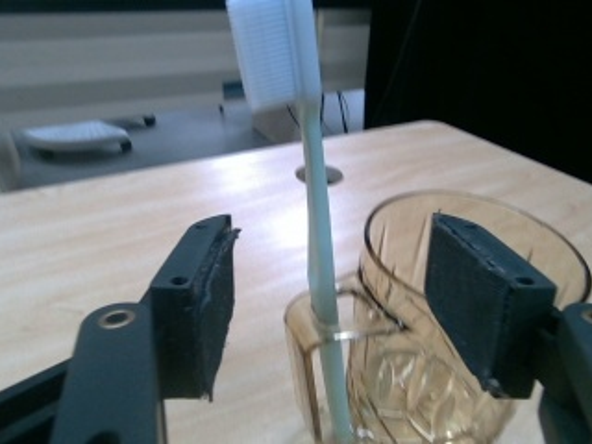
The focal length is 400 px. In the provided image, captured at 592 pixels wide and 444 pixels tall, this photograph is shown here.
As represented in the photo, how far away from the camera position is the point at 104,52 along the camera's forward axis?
1.25 m

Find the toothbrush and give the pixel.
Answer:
[317,211]

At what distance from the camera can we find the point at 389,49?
4.559 feet

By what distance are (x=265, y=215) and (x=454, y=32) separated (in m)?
1.31

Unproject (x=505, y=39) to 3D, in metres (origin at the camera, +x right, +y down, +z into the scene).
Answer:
(0.645, -0.561, 1.238)

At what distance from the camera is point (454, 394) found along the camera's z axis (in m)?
0.14

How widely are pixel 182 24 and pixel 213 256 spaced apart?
1.43 m

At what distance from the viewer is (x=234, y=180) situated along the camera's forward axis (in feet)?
1.33

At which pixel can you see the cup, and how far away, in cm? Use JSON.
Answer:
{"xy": [454, 370], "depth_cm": 13.4}

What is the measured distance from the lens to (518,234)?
0.555 feet

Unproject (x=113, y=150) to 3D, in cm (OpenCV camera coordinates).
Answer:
(-88.2, -34.4, 192.1)

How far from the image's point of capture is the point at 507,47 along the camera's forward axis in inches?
48.77

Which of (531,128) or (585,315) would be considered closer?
(585,315)

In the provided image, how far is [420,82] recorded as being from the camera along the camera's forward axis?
142.2cm

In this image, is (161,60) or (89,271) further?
(161,60)

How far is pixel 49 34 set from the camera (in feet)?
3.80

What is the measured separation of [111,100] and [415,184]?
48.62 inches

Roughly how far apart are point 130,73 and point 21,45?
303 millimetres

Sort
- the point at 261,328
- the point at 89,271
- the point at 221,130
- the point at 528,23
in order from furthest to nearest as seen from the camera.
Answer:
the point at 221,130 → the point at 528,23 → the point at 89,271 → the point at 261,328
